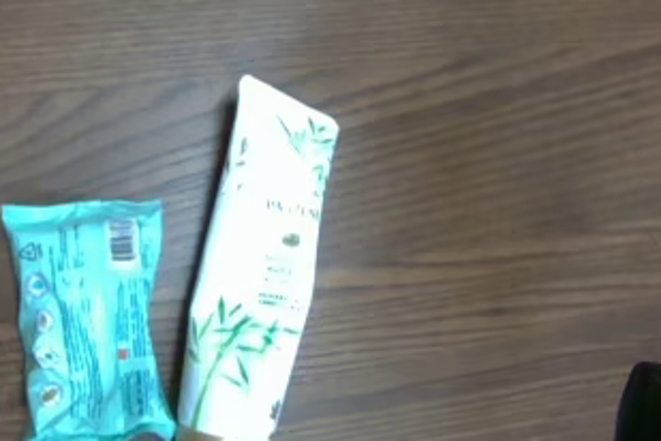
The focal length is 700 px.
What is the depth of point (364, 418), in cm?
39.4
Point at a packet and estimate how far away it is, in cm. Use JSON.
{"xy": [82, 242], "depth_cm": 36.7}
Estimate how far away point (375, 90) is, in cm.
43.2
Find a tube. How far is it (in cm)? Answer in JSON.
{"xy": [253, 285], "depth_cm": 36.2}
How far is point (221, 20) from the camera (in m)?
0.42
